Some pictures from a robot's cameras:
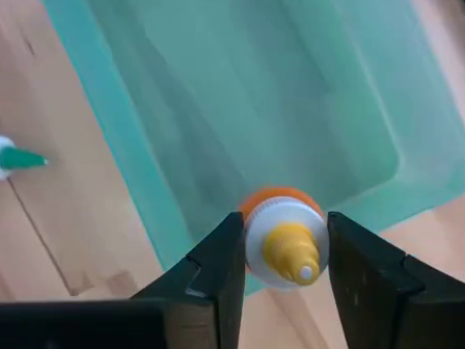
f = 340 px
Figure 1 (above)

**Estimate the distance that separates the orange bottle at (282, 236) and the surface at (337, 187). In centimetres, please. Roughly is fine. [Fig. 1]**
16 cm.

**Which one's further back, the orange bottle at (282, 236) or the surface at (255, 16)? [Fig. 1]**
The surface at (255, 16).

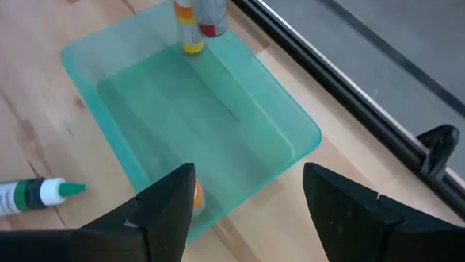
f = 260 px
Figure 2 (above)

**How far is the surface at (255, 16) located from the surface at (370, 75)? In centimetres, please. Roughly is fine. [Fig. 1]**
10 cm.

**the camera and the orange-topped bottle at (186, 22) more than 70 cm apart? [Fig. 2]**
No.

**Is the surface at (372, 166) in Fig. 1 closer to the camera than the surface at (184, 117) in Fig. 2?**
Yes.

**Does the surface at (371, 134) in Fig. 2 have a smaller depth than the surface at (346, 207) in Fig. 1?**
No.

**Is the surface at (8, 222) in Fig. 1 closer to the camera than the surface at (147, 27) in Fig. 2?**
Yes.

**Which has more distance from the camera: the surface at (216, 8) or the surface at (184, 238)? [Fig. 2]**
The surface at (216, 8).

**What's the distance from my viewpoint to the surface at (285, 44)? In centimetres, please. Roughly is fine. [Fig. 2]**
38 cm.

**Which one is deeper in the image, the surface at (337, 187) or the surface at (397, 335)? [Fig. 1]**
The surface at (337, 187).

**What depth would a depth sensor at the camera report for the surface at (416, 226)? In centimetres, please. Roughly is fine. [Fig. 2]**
6 cm.

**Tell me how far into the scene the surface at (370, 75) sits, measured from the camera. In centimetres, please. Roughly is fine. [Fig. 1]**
24 cm.

